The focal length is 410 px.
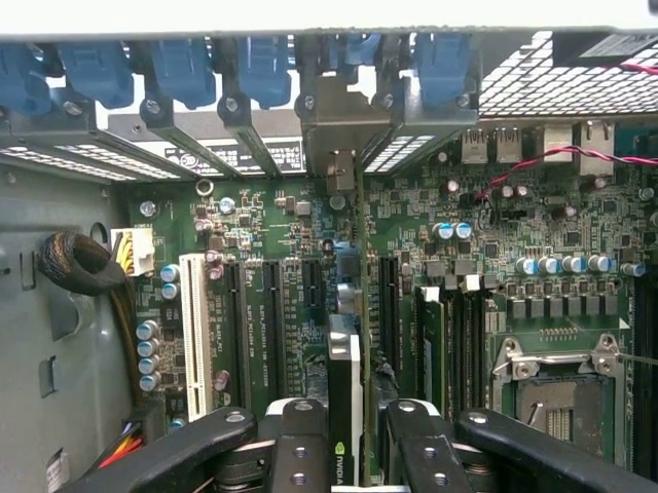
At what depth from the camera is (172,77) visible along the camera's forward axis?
0.303ft

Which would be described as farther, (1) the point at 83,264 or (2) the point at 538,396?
(2) the point at 538,396

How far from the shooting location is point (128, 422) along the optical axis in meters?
0.196

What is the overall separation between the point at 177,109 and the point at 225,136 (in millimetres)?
110

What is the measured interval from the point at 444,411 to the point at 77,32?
22.0 cm

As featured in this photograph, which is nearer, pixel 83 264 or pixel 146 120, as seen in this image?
pixel 146 120

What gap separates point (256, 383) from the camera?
0.220 metres

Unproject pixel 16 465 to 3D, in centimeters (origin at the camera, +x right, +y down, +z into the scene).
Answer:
(-10.9, 7.5, 14.0)

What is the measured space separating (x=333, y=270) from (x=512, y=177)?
0.355 feet

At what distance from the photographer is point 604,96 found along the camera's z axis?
156 mm

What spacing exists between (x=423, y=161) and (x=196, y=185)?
12.0cm

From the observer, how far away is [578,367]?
0.733ft

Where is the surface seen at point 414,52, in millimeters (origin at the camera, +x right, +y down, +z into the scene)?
(21, -49, 99)

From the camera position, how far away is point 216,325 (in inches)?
8.55

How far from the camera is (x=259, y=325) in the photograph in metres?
0.218

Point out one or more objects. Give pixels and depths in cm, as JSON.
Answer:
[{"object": "blue clips", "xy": [263, 68], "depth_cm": 9.3}, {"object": "gpu", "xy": [345, 405], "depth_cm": 14.3}, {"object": "empty CPU socket", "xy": [561, 396], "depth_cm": 22.5}]

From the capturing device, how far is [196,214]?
0.702ft
